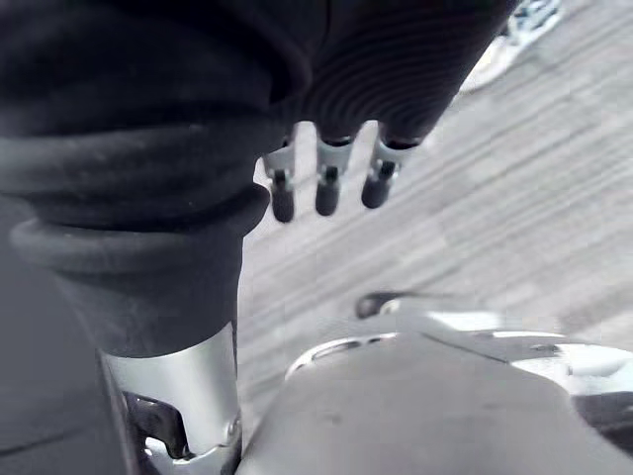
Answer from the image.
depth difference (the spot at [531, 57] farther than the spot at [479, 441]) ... 40.5 cm
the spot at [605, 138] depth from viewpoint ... 45.9 cm
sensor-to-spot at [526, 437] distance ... 11.1 cm
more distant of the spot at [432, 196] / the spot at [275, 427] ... the spot at [432, 196]
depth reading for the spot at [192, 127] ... 4.0 cm
